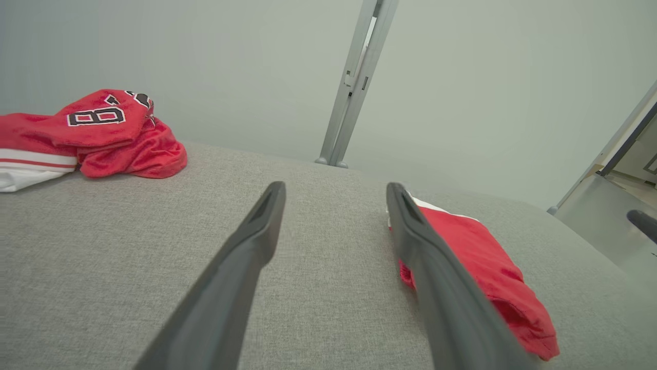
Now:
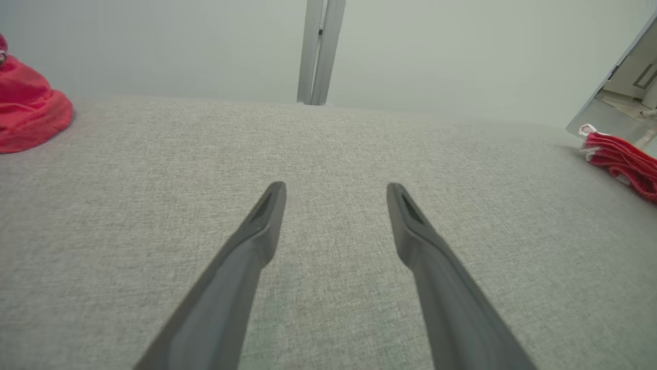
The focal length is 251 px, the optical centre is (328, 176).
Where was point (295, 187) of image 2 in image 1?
[318, 222]
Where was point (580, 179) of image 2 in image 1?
[525, 245]
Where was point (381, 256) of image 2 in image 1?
[363, 267]
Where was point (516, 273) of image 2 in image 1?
hidden
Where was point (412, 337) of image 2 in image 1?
[373, 308]
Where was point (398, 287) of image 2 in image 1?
[370, 284]
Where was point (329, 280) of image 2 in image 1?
[332, 273]
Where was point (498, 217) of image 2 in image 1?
hidden
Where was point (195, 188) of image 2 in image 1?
hidden
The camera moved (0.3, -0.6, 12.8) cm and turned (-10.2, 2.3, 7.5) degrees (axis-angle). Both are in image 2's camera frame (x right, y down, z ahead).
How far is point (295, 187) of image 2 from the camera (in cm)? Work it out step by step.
Same point in image 1: (318, 222)
Lens distortion: small
Corrected for the turn = (318, 222) rotated by (10.2, -2.3, -7.5) degrees = (311, 179)
Parallax in x = 311 - 295 = 16 px
Pixels from centre = 311 - 328 = -17 px
Depth = (focal length · move right - pixels from centre · move ahead) / parallax = (251 · 0.3 - (-17) · 12.8) / 16 = (75.3 - (-217.6)) / 16 = 292.9 / 16 = 18.3 cm
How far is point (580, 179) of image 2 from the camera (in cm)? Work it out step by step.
Same point in image 1: (525, 245)
Lens distortion: too large to triangulate
Depth by eye ≈ 29.8 cm
